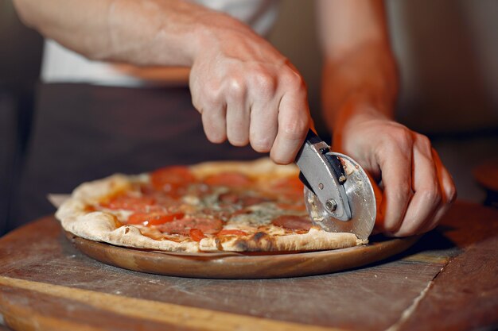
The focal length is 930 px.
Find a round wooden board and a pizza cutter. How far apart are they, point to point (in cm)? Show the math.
Round wooden board: at (243, 261), depth ≈ 69.4 cm
Pizza cutter: at (336, 189), depth ≈ 72.9 cm
Offset in the image plane ≈ 9.1 cm
Depth offset = 72.9 - 69.4 = 3.5 cm
Distance = √(offset in the image plane² + depth offset²) = √(9.1² + 3.5²) = 9.7 cm
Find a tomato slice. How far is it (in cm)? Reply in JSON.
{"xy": [153, 218], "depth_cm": 80.3}
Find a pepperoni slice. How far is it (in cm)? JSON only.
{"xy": [192, 224], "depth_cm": 79.4}
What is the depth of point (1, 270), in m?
0.736
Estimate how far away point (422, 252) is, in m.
0.763
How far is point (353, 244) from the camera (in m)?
0.727
